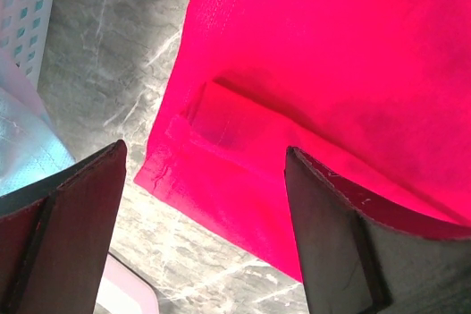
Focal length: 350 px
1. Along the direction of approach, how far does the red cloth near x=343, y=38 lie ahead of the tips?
About 0.039 m.
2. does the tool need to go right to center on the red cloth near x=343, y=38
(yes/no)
yes
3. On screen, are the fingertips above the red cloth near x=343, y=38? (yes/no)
No.
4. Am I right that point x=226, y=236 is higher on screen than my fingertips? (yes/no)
No.
